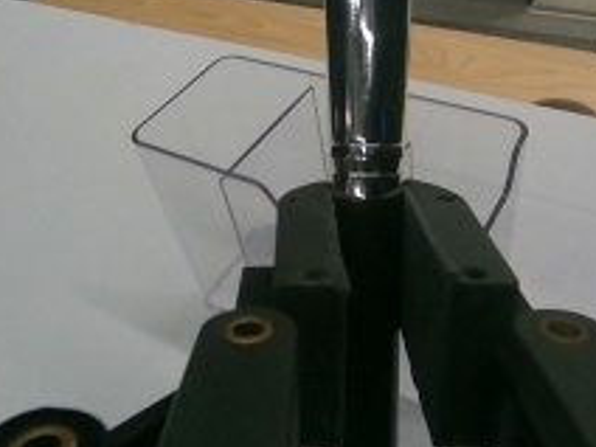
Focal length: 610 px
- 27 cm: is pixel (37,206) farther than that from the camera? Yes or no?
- Yes.
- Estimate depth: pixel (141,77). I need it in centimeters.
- 44.6 cm.
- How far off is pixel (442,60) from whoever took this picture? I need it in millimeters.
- 438 mm.
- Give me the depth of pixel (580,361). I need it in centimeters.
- 6.5 cm.
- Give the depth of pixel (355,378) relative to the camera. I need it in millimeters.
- 96 mm.
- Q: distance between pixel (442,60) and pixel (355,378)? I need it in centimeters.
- 38.3 cm.
